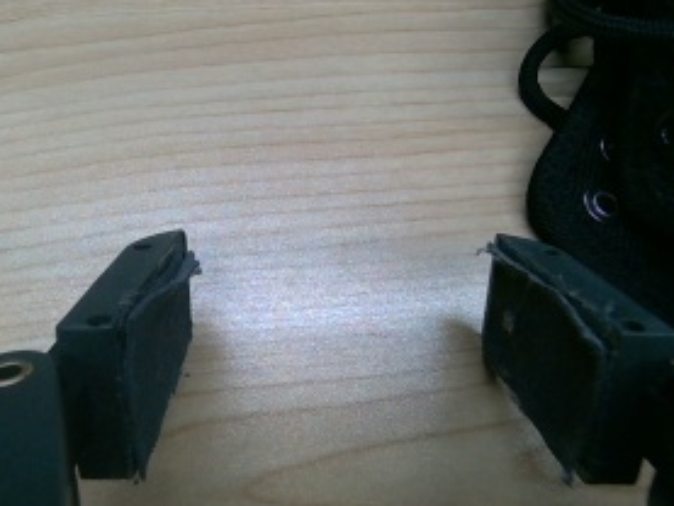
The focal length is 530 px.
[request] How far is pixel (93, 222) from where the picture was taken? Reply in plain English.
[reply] 4.9 inches from the camera.
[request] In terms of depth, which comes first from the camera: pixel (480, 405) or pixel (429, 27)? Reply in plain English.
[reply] I'd say pixel (480, 405).
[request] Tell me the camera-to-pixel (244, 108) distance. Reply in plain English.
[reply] Pixel (244, 108) sits about 5.6 inches away.
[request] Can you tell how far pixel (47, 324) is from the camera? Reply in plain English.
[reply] 4.4 inches from the camera.
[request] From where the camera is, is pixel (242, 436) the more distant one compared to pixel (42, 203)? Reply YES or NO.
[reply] NO.
